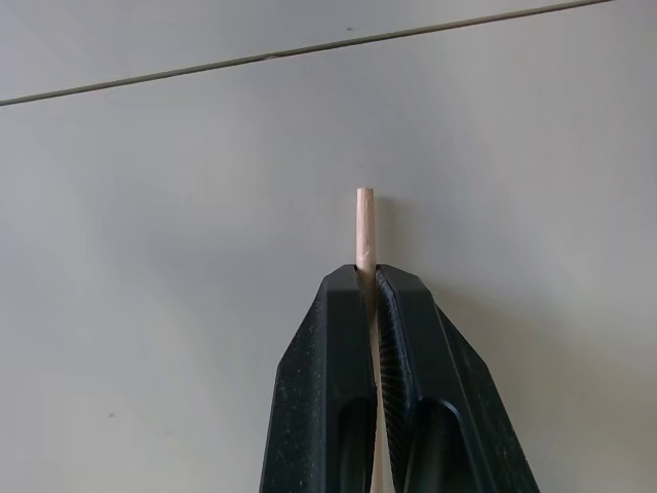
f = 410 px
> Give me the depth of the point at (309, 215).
10.5 centimetres.
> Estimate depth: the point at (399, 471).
6.7 centimetres from the camera.
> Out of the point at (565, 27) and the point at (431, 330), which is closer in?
The point at (431, 330) is closer.
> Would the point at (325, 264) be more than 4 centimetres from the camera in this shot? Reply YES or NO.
YES
